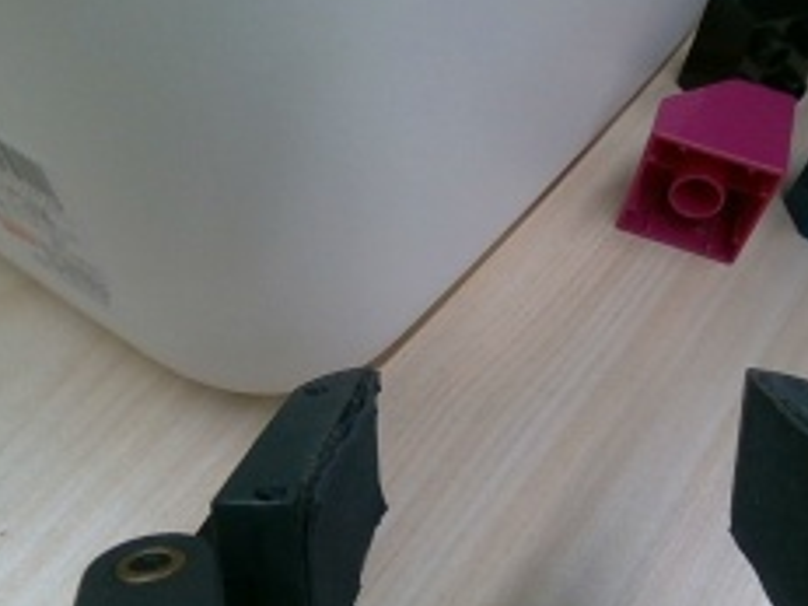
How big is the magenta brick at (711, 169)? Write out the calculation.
True span ≈ 4.1 cm
Edge pixels: (683, 247), (743, 82)
Span in pixels = √((743 − 683)² + (247 − 82)²) = 176 px
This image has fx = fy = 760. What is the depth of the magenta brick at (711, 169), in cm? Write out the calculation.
Depth = focal length × true span ÷ span in pixels = 760 × 4.1 ÷ 176 = 17.7 cm
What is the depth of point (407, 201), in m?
0.124
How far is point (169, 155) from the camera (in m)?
0.094
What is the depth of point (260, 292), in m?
0.119
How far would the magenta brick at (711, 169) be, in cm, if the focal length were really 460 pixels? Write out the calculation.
Depth = focal length × true span ÷ span in pixels = 460 × 4.1 ÷ 176 = 10.7 cm
